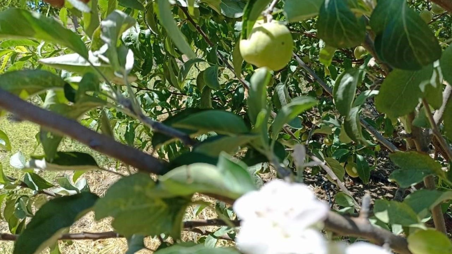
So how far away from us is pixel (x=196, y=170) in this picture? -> approximately 361mm
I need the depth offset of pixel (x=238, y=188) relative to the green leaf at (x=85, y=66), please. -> approximately -128mm
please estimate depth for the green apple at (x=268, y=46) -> approximately 522mm
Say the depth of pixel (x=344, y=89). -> approximately 558mm
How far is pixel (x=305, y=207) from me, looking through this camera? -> approximately 331mm
